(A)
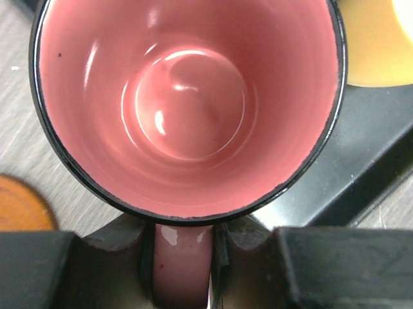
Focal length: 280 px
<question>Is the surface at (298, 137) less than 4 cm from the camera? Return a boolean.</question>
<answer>false</answer>
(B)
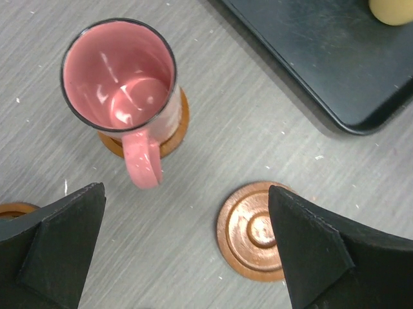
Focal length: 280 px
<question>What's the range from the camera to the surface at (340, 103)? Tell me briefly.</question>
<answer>34.0 cm or so.</answer>
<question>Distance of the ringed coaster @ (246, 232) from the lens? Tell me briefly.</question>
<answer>Somewhere near 31.2 cm.</answer>
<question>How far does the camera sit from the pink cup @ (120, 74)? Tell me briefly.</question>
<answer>Close to 28.2 cm.</answer>
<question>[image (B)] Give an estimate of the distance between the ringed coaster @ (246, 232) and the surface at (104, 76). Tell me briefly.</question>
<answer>I get 22.0 cm.</answer>
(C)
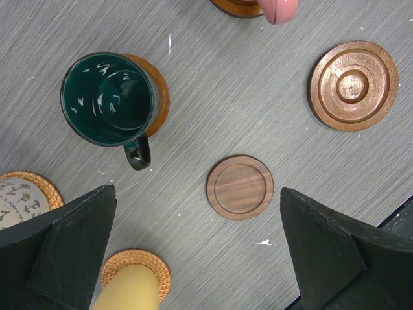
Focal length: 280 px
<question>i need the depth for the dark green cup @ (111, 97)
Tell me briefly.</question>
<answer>Approximately 34.1 cm.</answer>
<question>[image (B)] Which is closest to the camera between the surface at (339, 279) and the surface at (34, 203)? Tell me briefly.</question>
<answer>That's the surface at (339, 279).</answer>
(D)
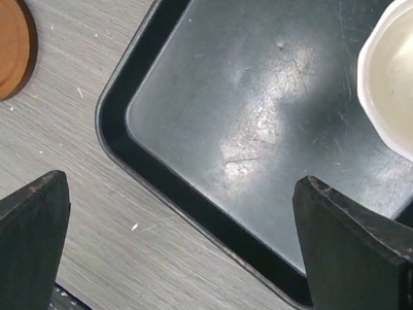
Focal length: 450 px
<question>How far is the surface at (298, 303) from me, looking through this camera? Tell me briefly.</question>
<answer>That's 32.2 cm.</answer>
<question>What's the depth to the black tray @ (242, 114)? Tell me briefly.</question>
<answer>33.6 cm.</answer>
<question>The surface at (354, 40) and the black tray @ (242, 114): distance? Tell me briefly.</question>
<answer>It's about 9.4 cm.</answer>
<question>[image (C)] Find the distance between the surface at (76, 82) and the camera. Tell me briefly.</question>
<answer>Close to 27.3 cm.</answer>
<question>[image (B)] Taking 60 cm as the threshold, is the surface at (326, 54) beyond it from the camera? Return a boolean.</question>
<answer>false</answer>
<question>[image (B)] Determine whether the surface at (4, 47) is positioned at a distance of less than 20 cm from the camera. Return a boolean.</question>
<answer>false</answer>
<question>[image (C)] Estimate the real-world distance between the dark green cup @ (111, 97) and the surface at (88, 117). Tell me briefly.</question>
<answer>About 5.3 cm.</answer>
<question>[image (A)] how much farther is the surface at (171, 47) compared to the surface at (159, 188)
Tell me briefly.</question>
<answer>2.4 cm behind.</answer>
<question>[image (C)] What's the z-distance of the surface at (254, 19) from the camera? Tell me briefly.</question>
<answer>Around 33.8 cm.</answer>
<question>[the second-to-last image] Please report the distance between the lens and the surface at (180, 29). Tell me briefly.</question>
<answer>It's about 33.9 cm away.</answer>
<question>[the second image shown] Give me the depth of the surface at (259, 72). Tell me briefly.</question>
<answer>33.9 cm or so.</answer>
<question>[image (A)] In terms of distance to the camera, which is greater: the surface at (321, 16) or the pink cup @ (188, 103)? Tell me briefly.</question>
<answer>The pink cup @ (188, 103) is the farther one.</answer>
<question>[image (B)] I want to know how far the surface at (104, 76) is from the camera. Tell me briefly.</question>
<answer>Depth: 25.9 cm.</answer>
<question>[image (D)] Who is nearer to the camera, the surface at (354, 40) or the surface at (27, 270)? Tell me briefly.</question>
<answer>Closer: the surface at (27, 270)</answer>
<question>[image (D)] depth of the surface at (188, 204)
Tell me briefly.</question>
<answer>The camera is 34.6 cm from the surface at (188, 204).</answer>
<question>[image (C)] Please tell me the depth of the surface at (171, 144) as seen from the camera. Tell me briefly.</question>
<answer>About 36.6 cm.</answer>
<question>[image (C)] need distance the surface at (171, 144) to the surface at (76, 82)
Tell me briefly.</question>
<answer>The distance is about 13.7 cm.</answer>
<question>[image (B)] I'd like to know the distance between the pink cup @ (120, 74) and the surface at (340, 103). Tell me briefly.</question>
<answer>That's roughly 25.5 cm.</answer>
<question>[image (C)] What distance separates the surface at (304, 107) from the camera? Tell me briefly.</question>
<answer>Its depth is about 36.0 cm.</answer>
